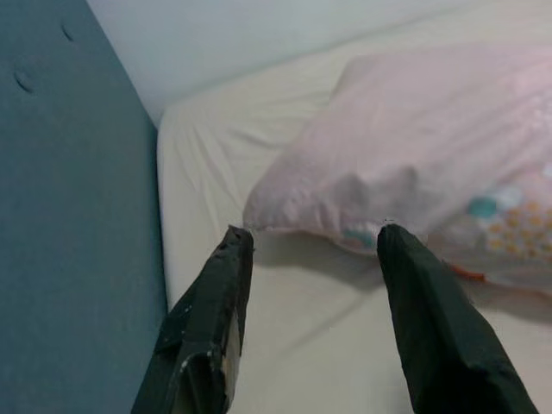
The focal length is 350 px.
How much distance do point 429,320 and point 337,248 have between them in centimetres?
39.3

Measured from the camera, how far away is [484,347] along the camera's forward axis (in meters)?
0.063

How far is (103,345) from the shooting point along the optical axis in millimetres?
319

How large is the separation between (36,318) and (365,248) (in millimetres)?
302

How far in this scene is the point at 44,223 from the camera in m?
0.305

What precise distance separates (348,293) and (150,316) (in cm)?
24.6

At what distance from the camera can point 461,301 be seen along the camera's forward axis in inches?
2.80

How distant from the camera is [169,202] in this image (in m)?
0.614

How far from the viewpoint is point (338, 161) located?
0.358 meters

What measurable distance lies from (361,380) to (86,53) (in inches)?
24.79

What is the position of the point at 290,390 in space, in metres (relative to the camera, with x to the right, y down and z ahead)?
(0.010, 0.187, 0.359)

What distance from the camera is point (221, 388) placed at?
0.065 m

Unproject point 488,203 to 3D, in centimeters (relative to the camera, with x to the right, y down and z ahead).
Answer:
(17.9, -0.4, 30.1)

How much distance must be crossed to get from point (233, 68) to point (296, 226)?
61.9 cm

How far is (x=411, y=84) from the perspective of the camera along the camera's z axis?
397 millimetres

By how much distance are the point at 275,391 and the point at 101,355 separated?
0.568 ft

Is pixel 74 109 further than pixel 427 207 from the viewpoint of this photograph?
Yes

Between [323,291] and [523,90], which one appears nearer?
[523,90]

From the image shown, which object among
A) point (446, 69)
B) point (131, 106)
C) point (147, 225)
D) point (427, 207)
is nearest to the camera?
point (427, 207)

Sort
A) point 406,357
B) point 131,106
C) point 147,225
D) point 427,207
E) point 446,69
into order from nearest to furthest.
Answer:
point 406,357 < point 427,207 < point 446,69 < point 147,225 < point 131,106

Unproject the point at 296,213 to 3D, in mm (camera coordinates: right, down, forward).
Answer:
(17, 6, 391)

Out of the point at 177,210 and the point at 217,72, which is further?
the point at 217,72

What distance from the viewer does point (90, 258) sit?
1.156ft
